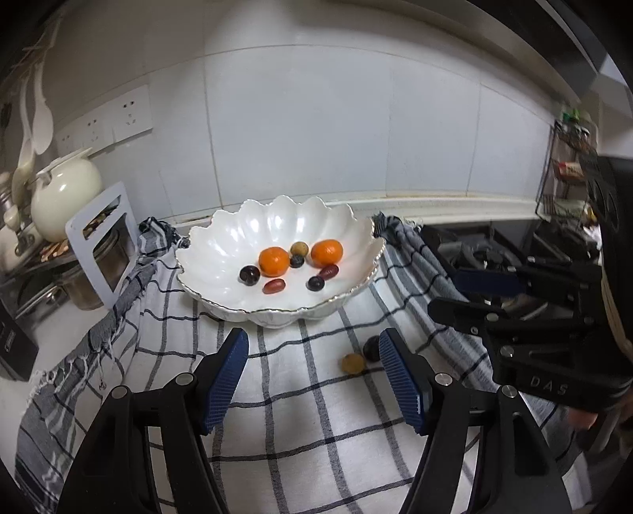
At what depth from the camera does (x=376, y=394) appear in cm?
21.4

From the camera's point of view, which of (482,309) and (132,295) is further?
(132,295)

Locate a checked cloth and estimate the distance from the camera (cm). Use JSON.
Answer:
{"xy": [301, 395], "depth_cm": 21.6}

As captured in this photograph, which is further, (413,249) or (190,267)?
(413,249)

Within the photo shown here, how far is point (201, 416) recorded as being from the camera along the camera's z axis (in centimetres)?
6.2

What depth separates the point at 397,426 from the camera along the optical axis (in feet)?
0.603

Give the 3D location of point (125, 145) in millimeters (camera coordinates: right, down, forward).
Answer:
(-351, -230, 307)

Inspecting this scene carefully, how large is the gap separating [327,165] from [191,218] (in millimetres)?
286

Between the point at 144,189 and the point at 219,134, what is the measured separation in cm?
18.4

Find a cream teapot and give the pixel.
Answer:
[65, 198]

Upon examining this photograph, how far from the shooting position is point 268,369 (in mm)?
240

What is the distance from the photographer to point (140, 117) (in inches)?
11.22

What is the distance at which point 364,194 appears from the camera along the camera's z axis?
0.488 m

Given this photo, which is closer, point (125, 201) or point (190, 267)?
point (190, 267)

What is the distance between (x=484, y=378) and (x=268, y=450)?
0.234 meters

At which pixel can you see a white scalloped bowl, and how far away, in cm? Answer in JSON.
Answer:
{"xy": [222, 253], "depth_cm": 36.9}

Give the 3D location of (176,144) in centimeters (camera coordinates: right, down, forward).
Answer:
(-24.6, -22.3, 34.3)

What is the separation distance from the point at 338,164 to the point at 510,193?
59.4 centimetres

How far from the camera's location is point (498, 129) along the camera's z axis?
424 millimetres

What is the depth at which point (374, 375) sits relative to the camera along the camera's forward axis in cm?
23.2
